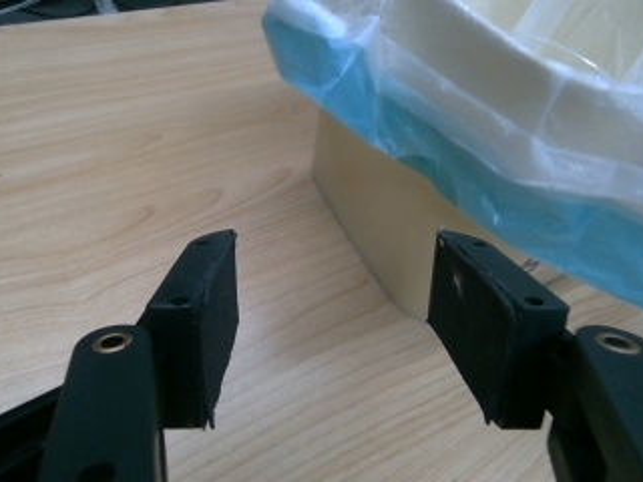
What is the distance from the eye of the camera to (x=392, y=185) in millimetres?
205

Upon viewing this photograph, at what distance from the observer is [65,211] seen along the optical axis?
0.237 meters

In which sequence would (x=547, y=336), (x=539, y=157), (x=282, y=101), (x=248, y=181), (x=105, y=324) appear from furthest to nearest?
(x=282, y=101) → (x=248, y=181) → (x=105, y=324) → (x=539, y=157) → (x=547, y=336)

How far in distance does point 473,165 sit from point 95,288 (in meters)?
0.184

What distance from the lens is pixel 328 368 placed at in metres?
0.210

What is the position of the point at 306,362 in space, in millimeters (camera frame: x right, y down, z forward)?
(-8, 58, 210)

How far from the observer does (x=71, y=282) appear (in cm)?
21.3

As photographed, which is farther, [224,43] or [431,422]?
[224,43]

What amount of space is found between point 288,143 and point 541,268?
0.176 meters

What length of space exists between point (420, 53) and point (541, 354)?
0.372 feet

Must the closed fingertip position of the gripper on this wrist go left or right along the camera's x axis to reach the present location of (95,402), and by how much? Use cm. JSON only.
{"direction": "left", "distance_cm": 3.0}

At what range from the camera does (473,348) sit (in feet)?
0.278

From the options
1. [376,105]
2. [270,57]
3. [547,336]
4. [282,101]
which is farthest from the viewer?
[270,57]

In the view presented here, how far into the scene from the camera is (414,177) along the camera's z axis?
0.189 metres

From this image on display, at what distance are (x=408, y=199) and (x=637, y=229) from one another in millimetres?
87

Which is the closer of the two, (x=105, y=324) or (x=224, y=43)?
(x=105, y=324)

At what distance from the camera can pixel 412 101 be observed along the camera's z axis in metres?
0.156

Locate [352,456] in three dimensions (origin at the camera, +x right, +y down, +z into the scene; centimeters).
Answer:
(1.3, 9.3, 18.8)

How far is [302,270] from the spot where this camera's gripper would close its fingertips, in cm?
12.9

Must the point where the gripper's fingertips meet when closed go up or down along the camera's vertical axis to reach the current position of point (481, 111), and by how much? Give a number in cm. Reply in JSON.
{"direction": "up", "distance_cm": 4.8}

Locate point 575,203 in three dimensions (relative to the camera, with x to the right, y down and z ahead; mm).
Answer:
(73, -11, 131)

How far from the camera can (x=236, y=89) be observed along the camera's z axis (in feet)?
1.095

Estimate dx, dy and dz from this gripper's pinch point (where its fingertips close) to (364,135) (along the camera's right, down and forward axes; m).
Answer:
(0.015, -0.048, 0.055)

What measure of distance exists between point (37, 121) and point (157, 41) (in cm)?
13.0

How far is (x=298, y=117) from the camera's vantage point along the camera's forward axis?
0.326 meters

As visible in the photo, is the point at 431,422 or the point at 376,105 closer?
the point at 376,105

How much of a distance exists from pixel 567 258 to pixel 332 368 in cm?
11.4
